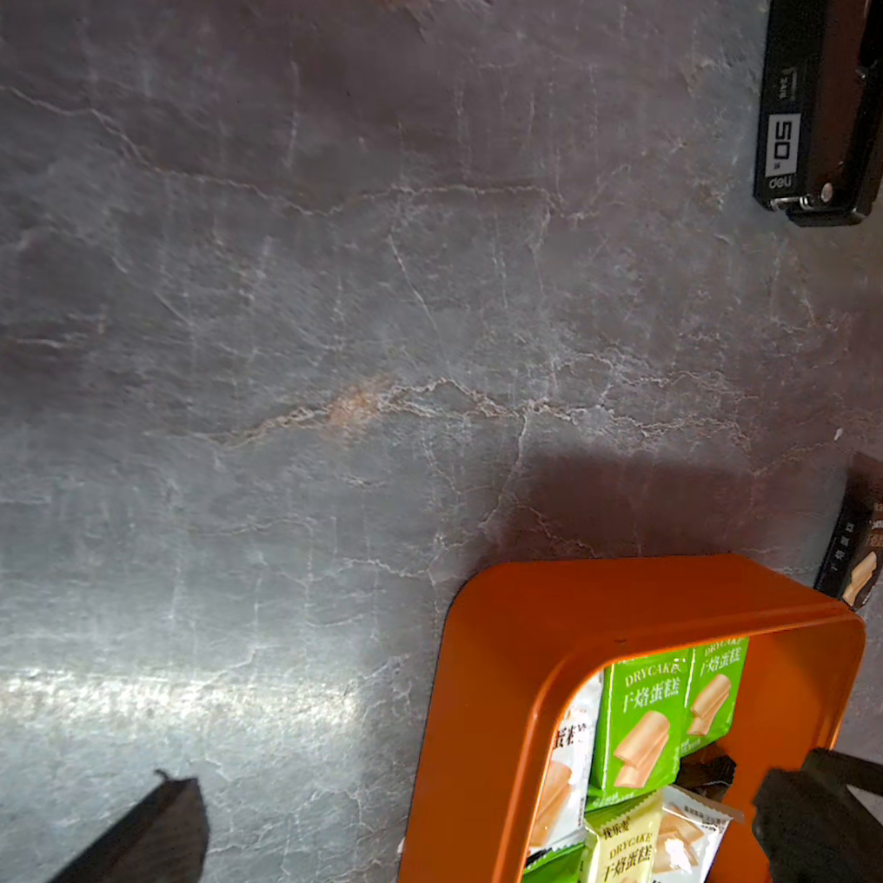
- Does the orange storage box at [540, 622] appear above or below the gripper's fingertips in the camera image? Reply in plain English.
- In the camera image, the orange storage box at [540, 622] is above the gripper's fingertips.
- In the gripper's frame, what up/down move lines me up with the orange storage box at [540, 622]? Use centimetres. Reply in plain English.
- The TCP, moving up or down in the gripper frame to center on the orange storage box at [540, 622], needs to go 3.4 cm down.
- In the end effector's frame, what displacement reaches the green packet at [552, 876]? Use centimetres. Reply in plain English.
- Shift 2.6 cm to the right, 14.9 cm down and 7.7 cm forward.
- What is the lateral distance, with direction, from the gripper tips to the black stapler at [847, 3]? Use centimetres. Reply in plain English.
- Around 12.3 cm to the right.
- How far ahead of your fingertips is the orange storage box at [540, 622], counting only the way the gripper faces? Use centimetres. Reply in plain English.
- Looks like 8.2 cm.
